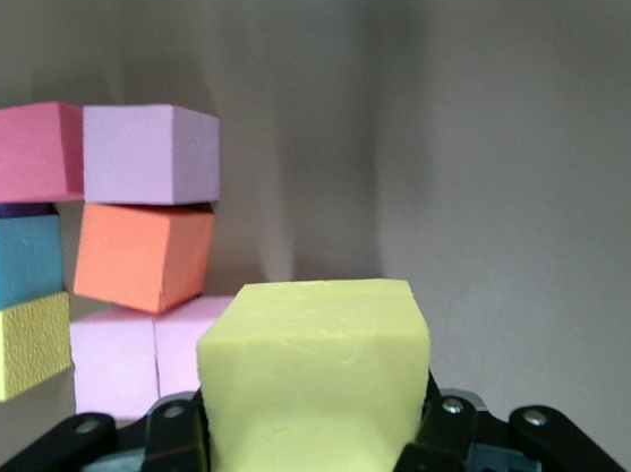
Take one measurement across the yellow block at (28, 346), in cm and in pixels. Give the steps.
Real span ≈ 5.9 cm
Edges: (26, 302), (30, 387)
Apparent span = sqrt((30 - 26)^2 + (387 - 302)^2) = 85 px
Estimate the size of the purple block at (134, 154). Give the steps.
Real span ≈ 8.4 cm
Edges: (84, 154), (219, 154)
Apparent span = 219 - 84 = 135 px
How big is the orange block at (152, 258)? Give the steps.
Real span ≈ 8.1 cm
Edges: (79, 249), (206, 265)
Apparent span = sqrt((206 - 79)^2 + (265 - 249)^2) = 128 px
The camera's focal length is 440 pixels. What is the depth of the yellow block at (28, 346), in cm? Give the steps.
Distance from the camera = focal length * real span / apparent span = 440 * 5.9 / 85 = 30.5 cm
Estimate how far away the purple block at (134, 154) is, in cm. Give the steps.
Distance from the camera = focal length * real span / apparent span = 440 * 8.4 / 135 = 27.4 cm
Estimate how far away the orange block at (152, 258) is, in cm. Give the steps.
Distance from the camera = focal length * real span / apparent span = 440 * 8.1 / 128 = 27.8 cm
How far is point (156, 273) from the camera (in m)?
0.261
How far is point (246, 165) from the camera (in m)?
0.319
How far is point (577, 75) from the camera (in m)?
0.288
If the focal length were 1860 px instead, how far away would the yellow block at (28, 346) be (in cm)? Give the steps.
Distance from the camera = focal length * real span / apparent span = 1860 * 5.9 / 85 = 129.1 cm
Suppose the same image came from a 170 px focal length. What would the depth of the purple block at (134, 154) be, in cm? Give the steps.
Distance from the camera = focal length * real span / apparent span = 170 * 8.4 / 135 = 10.6 cm
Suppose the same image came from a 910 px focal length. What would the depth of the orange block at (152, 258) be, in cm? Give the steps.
Distance from the camera = focal length * real span / apparent span = 910 * 8.1 / 128 = 57.6 cm
